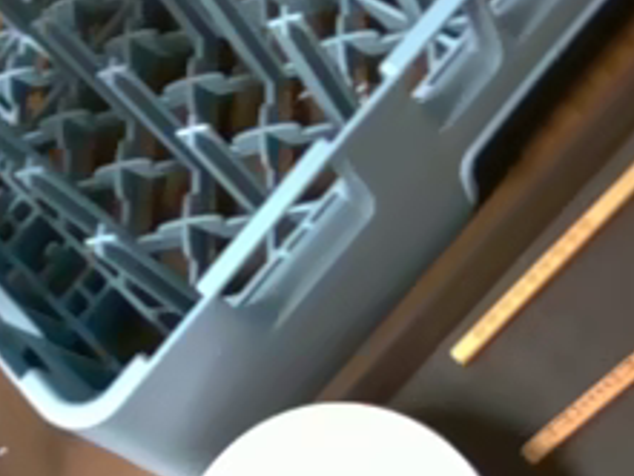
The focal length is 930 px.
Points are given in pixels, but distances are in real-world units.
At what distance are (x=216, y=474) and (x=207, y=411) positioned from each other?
0.02m

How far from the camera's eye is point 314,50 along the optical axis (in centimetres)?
35.2

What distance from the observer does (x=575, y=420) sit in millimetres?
346

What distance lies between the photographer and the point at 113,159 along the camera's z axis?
1.543ft

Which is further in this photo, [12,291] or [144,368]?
[12,291]

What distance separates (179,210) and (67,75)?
11.3 cm

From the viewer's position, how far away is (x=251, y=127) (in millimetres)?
441

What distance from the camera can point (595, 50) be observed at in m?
0.40

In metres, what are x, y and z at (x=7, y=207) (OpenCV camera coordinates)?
(-0.161, -0.016, 0.468)

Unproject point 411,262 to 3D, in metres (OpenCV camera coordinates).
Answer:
(0.036, 0.010, 0.383)

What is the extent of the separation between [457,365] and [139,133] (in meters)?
0.20

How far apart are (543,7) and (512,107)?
0.125 ft

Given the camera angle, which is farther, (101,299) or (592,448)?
(101,299)

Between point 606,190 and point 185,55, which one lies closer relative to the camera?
point 606,190

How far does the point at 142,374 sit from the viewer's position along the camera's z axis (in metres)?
0.30

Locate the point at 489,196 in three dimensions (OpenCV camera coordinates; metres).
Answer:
(0.067, -0.016, 0.390)

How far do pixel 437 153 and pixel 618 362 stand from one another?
0.10 metres

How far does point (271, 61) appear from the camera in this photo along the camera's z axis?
444 millimetres

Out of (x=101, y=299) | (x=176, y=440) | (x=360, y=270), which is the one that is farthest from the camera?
(x=101, y=299)

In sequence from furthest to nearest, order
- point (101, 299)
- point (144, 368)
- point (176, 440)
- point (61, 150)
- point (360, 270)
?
point (61, 150)
point (101, 299)
point (360, 270)
point (176, 440)
point (144, 368)

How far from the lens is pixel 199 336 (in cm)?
31.3

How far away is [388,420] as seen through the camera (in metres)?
0.32
